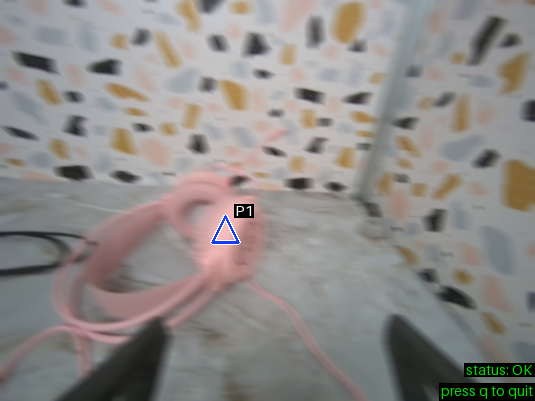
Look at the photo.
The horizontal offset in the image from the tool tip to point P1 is 5.3 cm left.
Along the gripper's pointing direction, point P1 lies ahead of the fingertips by 14.3 cm.
